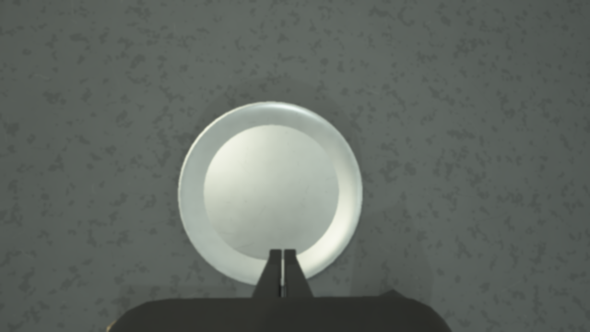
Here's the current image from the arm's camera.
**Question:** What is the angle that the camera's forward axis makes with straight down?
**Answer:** 10°.

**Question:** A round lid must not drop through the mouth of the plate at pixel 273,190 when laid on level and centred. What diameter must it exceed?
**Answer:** 16.0 cm.

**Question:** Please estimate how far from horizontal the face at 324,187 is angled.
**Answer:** 0°.

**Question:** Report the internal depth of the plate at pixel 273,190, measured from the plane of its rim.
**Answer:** 0.9 cm.

